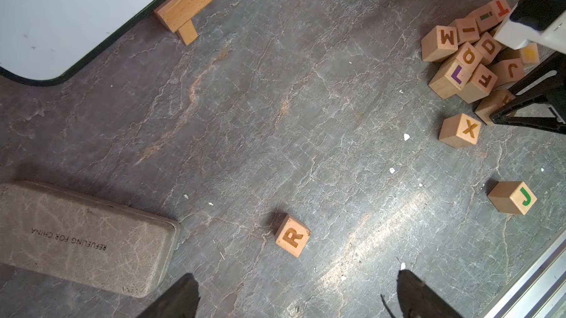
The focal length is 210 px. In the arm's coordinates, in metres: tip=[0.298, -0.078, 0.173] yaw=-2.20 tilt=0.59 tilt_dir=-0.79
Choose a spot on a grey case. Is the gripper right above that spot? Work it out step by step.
Grey case: pixel (80, 236)
Where the gripper would land: (284, 227)
Gap right in the picture ≈ -0.196 m
Gap up in the picture ≈ -0.002 m
Picture right, in the arm's axes = (cos(yaw), sin(yaw)) = (cos(-2.20), sin(-2.20)) = (-0.589, -0.808)
Picture up, in the arm's axes = (-sin(yaw), cos(yaw)) = (0.808, -0.589)
Move = gap right × picture right + gap up × picture up = -0.196 × (-0.589, -0.808) + (-0.002) × (0.808, -0.589) = (0.114, 0.160) m
Target = tip + move = (0.298, -0.078) + (0.114, 0.160) = (0.412, 0.082) m
Distance to move = √(0.114² + 0.160²) = 0.196 m
Lined up (within 0.02 m)? 0.196 ≥ 0.02, so no
